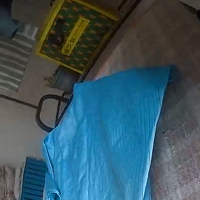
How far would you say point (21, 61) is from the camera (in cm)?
106.2

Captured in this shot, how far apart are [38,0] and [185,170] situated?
113.0 cm

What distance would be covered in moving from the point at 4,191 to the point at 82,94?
2.060 m

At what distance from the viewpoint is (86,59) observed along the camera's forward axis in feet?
3.253

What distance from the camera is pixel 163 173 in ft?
0.527

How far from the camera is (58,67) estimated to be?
3.845 ft

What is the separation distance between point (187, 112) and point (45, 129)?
112.9 cm

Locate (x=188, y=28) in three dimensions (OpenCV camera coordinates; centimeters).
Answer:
(9.6, -8.9, 21.5)

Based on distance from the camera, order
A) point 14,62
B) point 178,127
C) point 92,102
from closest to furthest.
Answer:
point 178,127 < point 92,102 < point 14,62

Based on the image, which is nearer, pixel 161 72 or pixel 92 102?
pixel 161 72

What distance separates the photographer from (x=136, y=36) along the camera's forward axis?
0.349 metres

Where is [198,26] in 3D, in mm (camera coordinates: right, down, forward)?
(100, -88, 200)

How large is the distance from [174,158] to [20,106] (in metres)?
1.713

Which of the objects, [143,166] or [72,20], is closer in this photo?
[143,166]

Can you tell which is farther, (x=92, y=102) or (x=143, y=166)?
(x=92, y=102)

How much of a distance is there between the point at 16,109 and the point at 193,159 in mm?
1765

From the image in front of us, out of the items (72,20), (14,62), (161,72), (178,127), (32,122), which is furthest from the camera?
(32,122)

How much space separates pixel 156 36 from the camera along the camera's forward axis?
277 mm

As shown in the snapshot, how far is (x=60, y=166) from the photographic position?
1.492 feet

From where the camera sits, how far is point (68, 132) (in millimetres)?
462

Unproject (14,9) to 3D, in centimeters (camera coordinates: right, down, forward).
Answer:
(-45.5, -49.9, 95.0)

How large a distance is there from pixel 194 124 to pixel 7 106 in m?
1.768

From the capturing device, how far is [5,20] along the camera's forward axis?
2.345 ft
